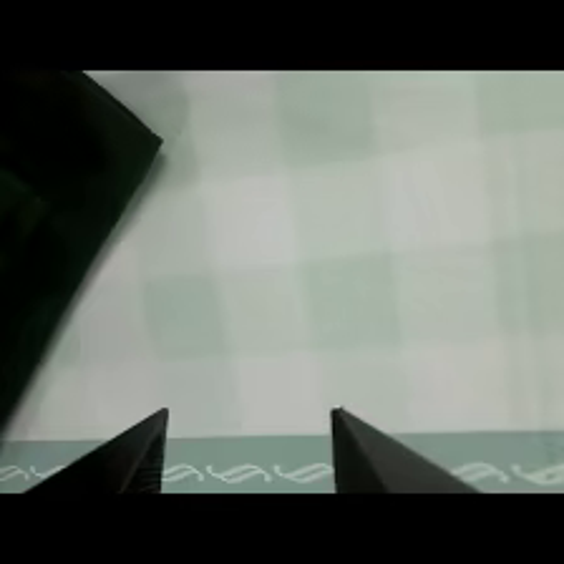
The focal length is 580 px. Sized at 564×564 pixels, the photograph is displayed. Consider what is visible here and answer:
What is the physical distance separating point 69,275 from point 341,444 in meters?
0.180

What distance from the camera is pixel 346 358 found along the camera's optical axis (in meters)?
0.273

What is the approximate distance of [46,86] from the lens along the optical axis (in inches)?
10.99

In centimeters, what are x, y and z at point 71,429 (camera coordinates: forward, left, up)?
(32.1, 9.6, -6.4)

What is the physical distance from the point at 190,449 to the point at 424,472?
179 mm

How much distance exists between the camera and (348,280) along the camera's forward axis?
0.877 ft

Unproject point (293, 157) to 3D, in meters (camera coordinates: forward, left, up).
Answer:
(0.264, -0.022, 0.071)

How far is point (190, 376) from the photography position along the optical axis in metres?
0.296

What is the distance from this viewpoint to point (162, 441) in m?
0.183

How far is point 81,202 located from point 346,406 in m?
0.165

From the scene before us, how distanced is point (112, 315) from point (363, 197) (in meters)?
0.140

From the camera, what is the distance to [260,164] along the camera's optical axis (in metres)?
0.268

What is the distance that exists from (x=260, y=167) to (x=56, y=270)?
11.9 cm

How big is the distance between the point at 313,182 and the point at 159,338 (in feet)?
0.359

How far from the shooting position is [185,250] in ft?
0.932

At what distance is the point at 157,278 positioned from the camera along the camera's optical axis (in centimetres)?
29.0

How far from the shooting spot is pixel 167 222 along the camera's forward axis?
0.284 metres

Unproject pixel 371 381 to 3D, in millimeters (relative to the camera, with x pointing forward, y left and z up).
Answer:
(272, -60, -32)
